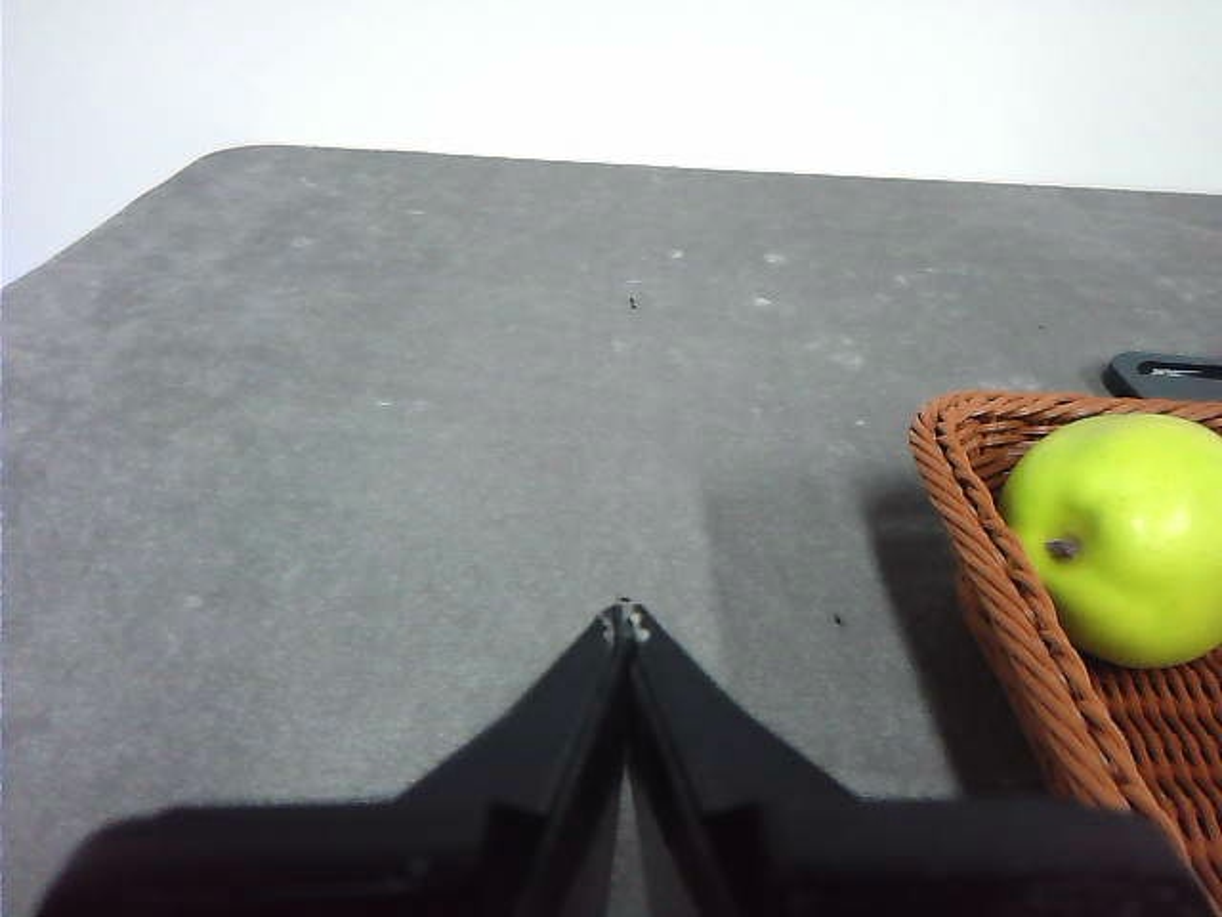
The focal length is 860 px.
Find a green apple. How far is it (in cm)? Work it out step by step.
Pixel: (1125, 537)
Endpoints: (1111, 415), (1111, 661)
Size in pixels = 661 - 415 = 246 px
Actual size ~ 7.0 cm
Distance from the camera = focal length * actual size / size in pixels = 860 * 7.0 / 246 = 24.5 cm
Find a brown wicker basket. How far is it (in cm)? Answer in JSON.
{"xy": [993, 554], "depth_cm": 23.1}
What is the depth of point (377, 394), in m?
0.401
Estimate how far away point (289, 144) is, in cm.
71.2
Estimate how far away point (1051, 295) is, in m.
0.540
